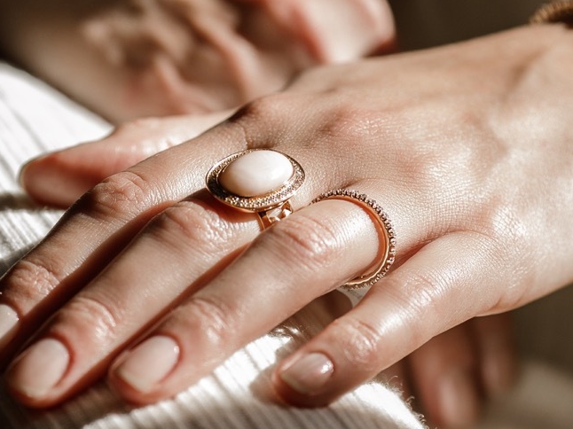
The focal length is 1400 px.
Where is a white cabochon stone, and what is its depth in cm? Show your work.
Position in the image: (256, 173)
Edges: (220, 183), (290, 164)
Apparent size = sqrt((290 - 220)^2 + (183 - 164)^2) = 73 px
True size ≈ 1.4 cm
Distance = focal length * true size / apparent size = 1400 * 1.4 / 73 = 26.8 cm
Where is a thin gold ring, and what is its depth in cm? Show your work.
Position in the image: (380, 226)
Edges: (356, 191), (381, 278)
Apparent size = sqrt((381 - 356)^2 + (278 - 191)^2) = 91 px
True size ≈ 1.8 cm
Distance = focal length * true size / apparent size = 1400 * 1.8 / 91 = 27.7 cm
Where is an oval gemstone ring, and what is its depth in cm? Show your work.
Position in the image: (257, 183)
Edges: (206, 177), (299, 188)
Apparent size = sqrt((299 - 206)^2 + (188 - 177)^2) = 94 px
True size ≈ 1.9 cm
Distance = focal length * true size / apparent size = 1400 * 1.9 / 94 = 28.3 cm
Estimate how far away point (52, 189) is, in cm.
30.2
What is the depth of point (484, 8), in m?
0.46
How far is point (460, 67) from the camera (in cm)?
33.1
